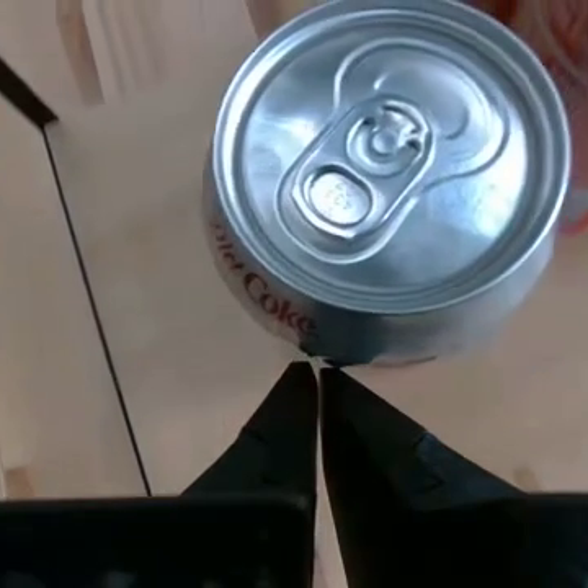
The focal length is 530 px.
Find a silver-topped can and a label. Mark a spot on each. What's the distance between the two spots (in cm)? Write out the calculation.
Silver-topped can: at (389, 164), depth: about 8.9 cm
Label: at (280, 309), depth: about 9.1 cm
Gap in the image plane: about 3.1 cm
Depth gap = 9.1 - 8.9 = 0.2 cm
Total distance = sqrt(gap in the image plane^2 + depth gap^2) = sqrt(3.1^2 + 0.2^2) = 3.1 cm
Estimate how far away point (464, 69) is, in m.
0.090
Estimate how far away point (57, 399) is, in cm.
25.0
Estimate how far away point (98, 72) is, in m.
0.284
